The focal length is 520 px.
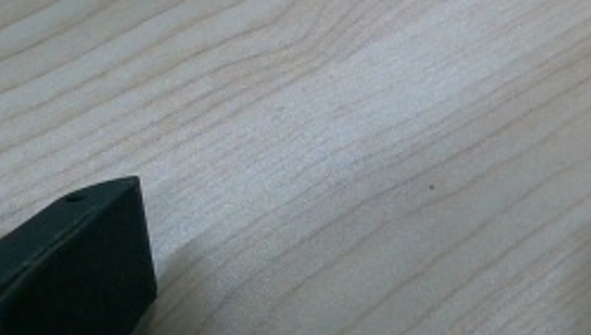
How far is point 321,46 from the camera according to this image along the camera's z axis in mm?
156

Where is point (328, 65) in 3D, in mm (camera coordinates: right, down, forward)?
(10, -30, 153)

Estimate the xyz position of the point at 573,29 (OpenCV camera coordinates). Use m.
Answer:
(0.086, -0.043, 0.152)

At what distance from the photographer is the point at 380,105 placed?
147mm

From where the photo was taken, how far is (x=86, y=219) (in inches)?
3.06

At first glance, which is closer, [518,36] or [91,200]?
[91,200]

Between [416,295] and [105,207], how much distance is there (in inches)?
3.07

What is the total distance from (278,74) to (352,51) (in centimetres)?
2.3

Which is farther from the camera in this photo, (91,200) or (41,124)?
(41,124)

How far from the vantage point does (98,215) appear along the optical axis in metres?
0.080

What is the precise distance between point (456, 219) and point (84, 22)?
12.5cm

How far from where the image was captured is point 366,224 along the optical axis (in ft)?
0.439

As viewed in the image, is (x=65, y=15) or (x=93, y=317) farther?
(x=65, y=15)

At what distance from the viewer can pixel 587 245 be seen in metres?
0.126

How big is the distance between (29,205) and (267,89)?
0.070 m

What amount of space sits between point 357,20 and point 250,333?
0.097 m

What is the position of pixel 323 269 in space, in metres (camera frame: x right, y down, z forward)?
(0.008, 0.026, 0.130)

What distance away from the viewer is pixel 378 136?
0.143 meters

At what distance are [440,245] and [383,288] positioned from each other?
19 millimetres

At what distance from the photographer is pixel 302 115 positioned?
0.148 metres

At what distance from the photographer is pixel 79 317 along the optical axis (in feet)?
0.247
